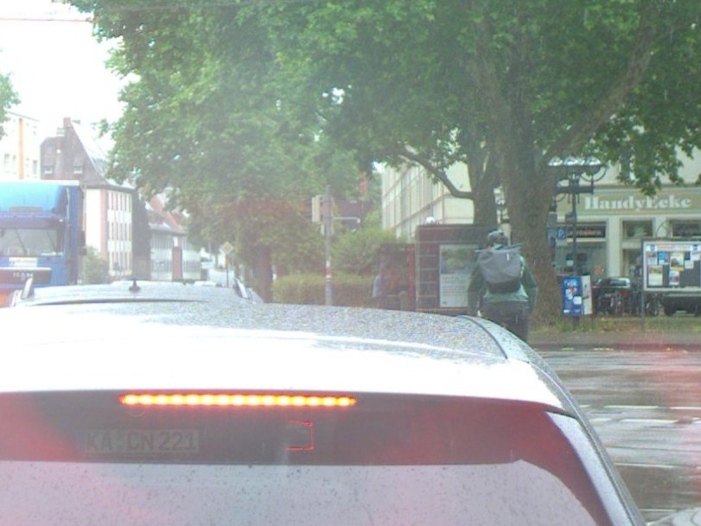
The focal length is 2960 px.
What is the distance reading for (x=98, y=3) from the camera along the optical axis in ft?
223

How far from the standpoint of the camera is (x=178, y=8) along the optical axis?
69.3 meters

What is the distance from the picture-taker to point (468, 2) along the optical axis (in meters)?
72.3

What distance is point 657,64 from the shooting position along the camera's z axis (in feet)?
222

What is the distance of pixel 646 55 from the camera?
7383 cm

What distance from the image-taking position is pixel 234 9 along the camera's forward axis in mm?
72565

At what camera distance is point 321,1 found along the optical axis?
2421 inches

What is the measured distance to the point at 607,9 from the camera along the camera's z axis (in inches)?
2879
